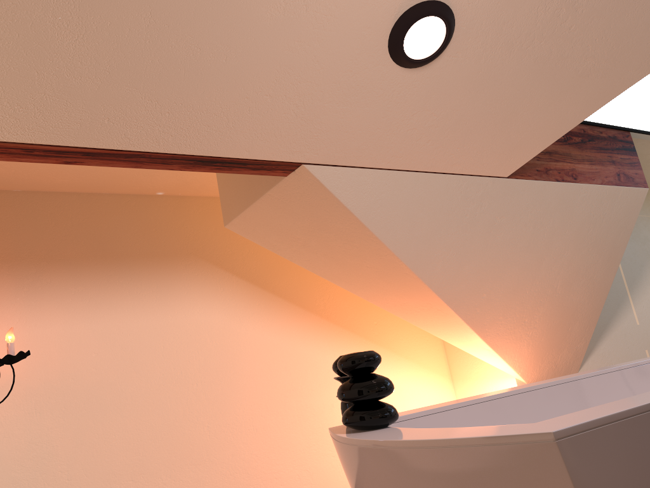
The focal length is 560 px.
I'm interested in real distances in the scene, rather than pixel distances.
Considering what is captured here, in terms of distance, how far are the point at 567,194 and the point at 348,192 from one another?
4.42ft

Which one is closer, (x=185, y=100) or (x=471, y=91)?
(x=185, y=100)

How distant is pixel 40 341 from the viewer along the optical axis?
2647 mm

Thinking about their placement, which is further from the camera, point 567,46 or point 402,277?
point 402,277

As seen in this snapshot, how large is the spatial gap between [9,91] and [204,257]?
178cm

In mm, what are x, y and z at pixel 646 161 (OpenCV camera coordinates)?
(2283, -748, 3993)

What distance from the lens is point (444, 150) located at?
2.29 metres

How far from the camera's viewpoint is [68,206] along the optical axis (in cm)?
288

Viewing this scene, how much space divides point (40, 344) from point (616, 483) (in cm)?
246

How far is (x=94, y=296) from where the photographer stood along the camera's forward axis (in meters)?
2.82

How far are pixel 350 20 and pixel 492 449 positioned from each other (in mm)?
1282

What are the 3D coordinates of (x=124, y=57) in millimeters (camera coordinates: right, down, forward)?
(-539, -560, 1509)

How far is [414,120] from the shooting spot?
2.10m

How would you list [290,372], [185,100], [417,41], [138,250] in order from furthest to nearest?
[290,372] → [138,250] → [417,41] → [185,100]

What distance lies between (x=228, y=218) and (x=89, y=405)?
1.11 meters

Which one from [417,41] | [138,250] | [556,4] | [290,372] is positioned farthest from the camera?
[290,372]

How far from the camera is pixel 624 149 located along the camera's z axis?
3.24m

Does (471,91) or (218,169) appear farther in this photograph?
(471,91)

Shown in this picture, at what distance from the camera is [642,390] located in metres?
2.35

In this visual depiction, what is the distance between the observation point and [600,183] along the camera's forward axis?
3.00 metres

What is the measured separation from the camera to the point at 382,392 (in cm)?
145

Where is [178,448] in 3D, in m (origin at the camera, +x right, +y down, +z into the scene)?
(-0.74, 0.92, 2.85)

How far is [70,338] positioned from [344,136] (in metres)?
1.68
